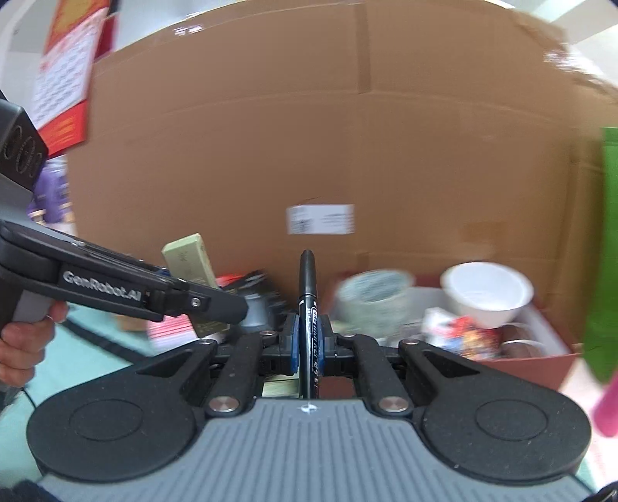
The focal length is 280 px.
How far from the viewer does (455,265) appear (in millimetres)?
381

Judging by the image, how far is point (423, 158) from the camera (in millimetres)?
340

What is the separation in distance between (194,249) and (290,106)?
27.9 centimetres

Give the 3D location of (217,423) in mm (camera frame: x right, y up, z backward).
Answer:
(-19, -35, -49)

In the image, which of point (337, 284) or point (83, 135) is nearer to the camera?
point (337, 284)

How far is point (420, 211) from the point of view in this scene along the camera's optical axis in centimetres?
36.6

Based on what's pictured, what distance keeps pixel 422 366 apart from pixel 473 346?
26.1 cm

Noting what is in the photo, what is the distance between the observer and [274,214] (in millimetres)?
410

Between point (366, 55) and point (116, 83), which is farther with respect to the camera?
point (116, 83)

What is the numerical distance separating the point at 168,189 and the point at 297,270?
25.6 cm

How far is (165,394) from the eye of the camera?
55 millimetres

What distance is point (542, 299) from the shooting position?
368mm

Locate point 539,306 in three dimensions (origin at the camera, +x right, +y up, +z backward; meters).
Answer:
(0.309, -0.072, -0.293)

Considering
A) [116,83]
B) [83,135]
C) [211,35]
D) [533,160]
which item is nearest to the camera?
[533,160]

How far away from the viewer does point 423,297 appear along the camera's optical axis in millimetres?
394

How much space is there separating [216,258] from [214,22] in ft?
1.280

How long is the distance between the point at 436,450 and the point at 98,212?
67.3 cm

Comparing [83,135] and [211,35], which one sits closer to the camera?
[211,35]

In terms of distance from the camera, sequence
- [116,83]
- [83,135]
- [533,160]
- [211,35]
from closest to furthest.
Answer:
[533,160] < [211,35] < [116,83] < [83,135]

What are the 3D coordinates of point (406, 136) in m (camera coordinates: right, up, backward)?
(0.124, 0.149, -0.334)

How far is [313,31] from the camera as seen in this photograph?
12.06 inches

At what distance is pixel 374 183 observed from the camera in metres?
0.365

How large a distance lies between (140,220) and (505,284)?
2.023ft
